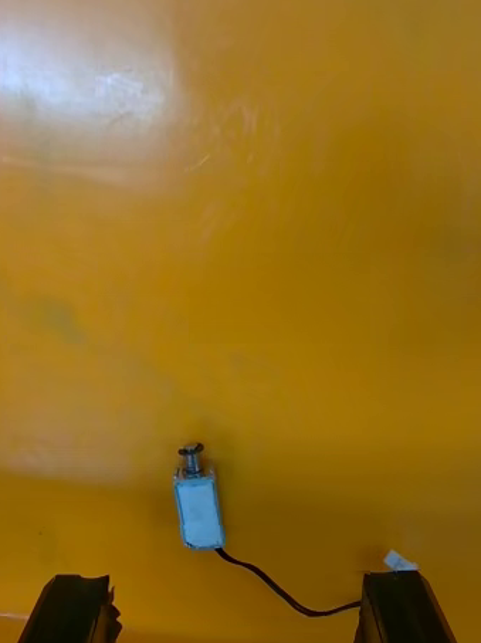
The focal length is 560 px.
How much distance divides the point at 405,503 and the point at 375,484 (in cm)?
1.1

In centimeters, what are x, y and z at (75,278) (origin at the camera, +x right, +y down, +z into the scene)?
(-4.1, -1.1, 14.0)

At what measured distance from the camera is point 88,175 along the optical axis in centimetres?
13.3

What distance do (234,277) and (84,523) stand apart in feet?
0.275

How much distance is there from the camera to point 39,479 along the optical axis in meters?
0.156

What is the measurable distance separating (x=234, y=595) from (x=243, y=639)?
0.056 ft

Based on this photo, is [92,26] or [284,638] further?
[284,638]

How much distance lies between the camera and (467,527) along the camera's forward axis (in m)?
0.160

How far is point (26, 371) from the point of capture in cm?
14.7

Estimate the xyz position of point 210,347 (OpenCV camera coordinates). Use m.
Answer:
(-0.008, 0.007, 0.145)

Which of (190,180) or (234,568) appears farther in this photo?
(234,568)

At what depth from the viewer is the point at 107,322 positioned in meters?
0.143

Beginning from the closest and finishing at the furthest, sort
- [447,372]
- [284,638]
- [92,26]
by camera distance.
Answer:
[92,26] → [447,372] → [284,638]

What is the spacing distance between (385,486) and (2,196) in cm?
12.6

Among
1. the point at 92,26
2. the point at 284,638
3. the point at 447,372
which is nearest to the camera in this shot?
the point at 92,26

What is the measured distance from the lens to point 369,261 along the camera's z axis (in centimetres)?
13.9

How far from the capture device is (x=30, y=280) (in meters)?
0.140

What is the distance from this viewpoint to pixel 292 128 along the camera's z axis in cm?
13.0

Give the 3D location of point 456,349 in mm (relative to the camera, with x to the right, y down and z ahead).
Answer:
(56, 7, 145)

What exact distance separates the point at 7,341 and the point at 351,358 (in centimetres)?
8.9

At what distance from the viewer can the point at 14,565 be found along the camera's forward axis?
0.164 meters

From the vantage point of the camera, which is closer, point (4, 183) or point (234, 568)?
point (4, 183)

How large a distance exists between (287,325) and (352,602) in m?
0.090
